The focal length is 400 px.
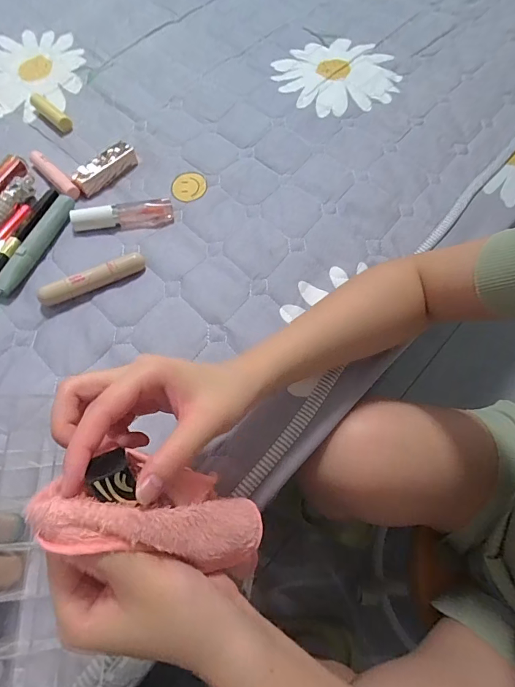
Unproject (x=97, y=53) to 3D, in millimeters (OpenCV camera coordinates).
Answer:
(-235, -426, 584)

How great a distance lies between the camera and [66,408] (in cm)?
21.8

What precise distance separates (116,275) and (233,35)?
1.565 ft

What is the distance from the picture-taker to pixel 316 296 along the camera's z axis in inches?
15.68

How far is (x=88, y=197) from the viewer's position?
45.9 centimetres

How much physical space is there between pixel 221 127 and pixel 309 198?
0.546ft

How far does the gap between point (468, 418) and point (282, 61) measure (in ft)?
1.818

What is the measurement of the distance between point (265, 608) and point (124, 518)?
0.624 m

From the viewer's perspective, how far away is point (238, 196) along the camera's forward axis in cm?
46.0

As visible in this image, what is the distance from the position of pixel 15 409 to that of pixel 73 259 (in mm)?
164

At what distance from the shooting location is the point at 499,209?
0.476m

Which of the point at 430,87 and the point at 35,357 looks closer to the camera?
the point at 35,357

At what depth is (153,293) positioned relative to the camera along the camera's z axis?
1.296 ft

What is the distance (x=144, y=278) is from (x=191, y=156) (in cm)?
18.7

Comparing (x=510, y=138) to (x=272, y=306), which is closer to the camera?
(x=272, y=306)

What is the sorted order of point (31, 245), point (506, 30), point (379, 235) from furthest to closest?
point (506, 30) > point (379, 235) > point (31, 245)

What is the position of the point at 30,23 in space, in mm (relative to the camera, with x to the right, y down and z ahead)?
(-350, -494, 613)

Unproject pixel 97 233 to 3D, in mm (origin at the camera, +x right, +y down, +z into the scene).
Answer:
(-172, -118, 426)

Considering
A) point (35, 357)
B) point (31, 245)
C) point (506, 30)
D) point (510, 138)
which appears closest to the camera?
point (35, 357)

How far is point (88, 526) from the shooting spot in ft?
0.591

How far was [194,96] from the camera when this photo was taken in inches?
21.49

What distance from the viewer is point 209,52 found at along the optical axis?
595 millimetres
